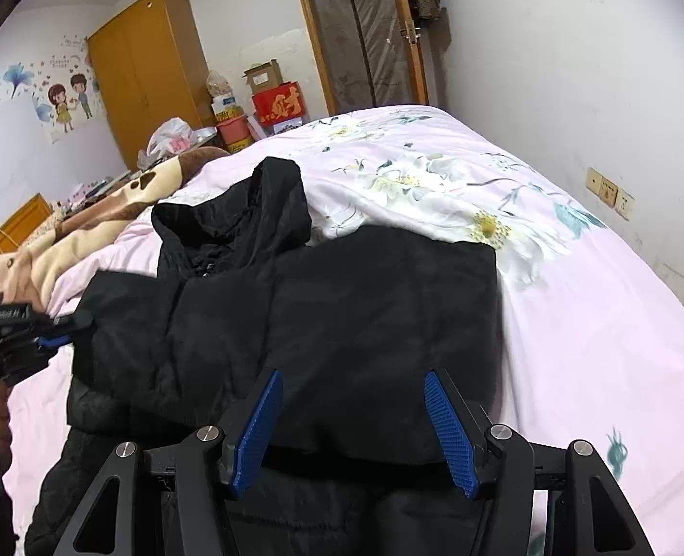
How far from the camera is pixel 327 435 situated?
15.3cm

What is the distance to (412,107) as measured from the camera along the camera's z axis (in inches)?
35.23

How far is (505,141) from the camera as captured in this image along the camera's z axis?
4.663ft

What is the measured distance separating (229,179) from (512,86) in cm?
144.7

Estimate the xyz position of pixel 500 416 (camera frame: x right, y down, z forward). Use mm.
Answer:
(110, 95, 170)

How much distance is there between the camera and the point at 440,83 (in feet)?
6.803

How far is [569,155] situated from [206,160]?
1460mm

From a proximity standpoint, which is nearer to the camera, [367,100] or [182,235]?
[182,235]

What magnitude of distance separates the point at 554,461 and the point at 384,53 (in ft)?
10.255

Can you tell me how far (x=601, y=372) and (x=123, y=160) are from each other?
2857 millimetres

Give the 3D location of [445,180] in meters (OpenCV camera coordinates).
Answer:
(0.146, -0.141, 0.393)

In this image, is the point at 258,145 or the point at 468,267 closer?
the point at 468,267

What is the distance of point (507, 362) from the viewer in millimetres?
191

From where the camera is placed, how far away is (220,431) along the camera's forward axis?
7.2 cm

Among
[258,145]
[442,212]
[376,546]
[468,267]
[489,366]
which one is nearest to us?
[376,546]

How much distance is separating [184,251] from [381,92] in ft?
9.300

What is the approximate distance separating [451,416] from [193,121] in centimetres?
241.4

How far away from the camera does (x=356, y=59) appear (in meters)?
2.254

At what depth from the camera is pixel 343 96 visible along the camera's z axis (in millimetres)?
2482

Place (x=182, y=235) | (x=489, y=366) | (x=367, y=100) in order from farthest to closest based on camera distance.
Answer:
(x=367, y=100)
(x=182, y=235)
(x=489, y=366)

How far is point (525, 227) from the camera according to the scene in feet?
0.858

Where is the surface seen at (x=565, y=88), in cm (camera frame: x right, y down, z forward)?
(88.3, -79.3, 75.9)

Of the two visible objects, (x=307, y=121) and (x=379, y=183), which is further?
(x=307, y=121)
